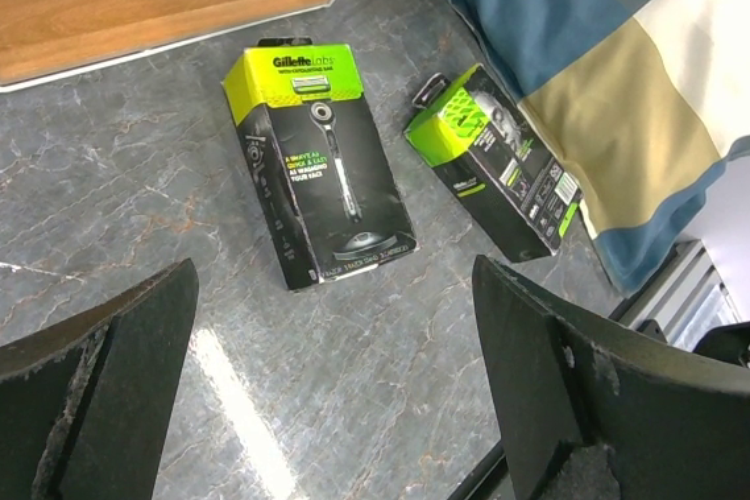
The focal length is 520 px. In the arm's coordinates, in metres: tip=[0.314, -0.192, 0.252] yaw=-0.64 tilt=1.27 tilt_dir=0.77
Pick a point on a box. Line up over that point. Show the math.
Box: at (468, 131)
Going straight down, the gripper lands at: (166, 342)
Offset right in the picture ≈ 0.240 m
Offset up in the picture ≈ 0.197 m
Picture right, in the arm's axes = (cos(yaw), sin(yaw)) = (cos(-0.64), sin(-0.64)) = (0.802, -0.597)
Picture up, in the arm's axes = (-sin(yaw), cos(yaw)) = (0.597, 0.802)
Move = offset right × picture right + offset up × picture up = 0.240 × (0.802, -0.597) + 0.197 × (0.597, 0.802) = (0.310, 0.015) m
Target = tip + move = (0.314, -0.192) + (0.310, 0.015) = (0.624, -0.177) m
Length of the move = √(0.310² + 0.015²) = 0.310 m
Already lined up (within 0.02 m)? 0.310 ≥ 0.02, so no
